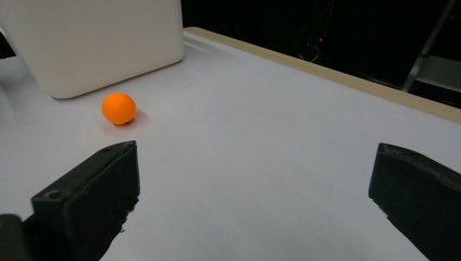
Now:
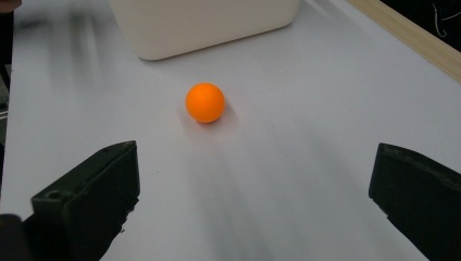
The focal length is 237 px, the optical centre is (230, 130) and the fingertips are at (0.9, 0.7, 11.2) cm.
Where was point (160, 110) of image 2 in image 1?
[80, 127]
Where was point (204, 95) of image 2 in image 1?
[116, 99]
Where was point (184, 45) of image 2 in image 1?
[94, 81]
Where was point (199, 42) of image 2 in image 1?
[108, 79]
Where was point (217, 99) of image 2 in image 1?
[129, 103]
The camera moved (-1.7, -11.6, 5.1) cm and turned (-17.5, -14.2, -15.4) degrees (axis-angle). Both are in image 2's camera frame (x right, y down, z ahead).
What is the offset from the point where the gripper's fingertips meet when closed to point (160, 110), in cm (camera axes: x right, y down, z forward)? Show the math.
Match in image 1: (80, 127)
Lens distortion: small
Without the rotation = (80, 127) rotated by (17.5, 14.2, 15.4) degrees = (160, 26)
Disparity in y = 26 − 110 = -84 px
Pixels from centre = 26 − 130 = -104 px
Depth = (focal length × move down − pixels from centre × move ahead) / disparity = (237 × (-11.6) − (-104) × 5.1) / (-84) = (-2749.2 − (-530.4)) / (-84) = -2218.8 / (-84) = 26.4 cm
Right of the camera = (x − centre x) × depth / focal length = (160 − 230) × 26.4 / 237 = -7.8 cm
Down from the camera = (y − centre y) × depth / focal length = (110 − 130) × 26.4 / 237 = -2.2 cm
Offset = (right, down, depth) − fingertips = (-7.8, -2.2, 26.4) − (0.9, 0.7, 11.2) = (-8.7, -2.9, 15.2) cm
Is that point where the fingertips would close? no
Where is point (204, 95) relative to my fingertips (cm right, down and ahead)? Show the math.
Match in image 1: (116, 99)
Lens distortion: small
Without the rotation = (116, 99) rotated by (17.5, 14.2, 15.4) degrees = (196, 3)
Disparity in y = 3 − 95 = -92 px
Pixels from centre = 3 − 130 = -127 px
Depth = (focal length × move down − pixels from centre × move ahead) / disparity = (237 × (-11.6) − (-127) × 5.1) / (-92) = (-2749.2 − (-647.7)) / (-92) = -2101.5 / (-92) = 22.8 cm
Right of the camera = (x − centre x) × depth / focal length = (204 − 230) × 22.8 / 237 = -2.5 cm
Down from the camera = (y − centre y) × depth / focal length = (95 − 130) × 22.8 / 237 = -3.4 cm
Offset = (right, down, depth) − fingertips = (-2.5, -3.4, 22.8) − (0.9, 0.7, 11.2) = (-3.4, -4.1, 11.6) cm
Is that point where the fingertips would close? no
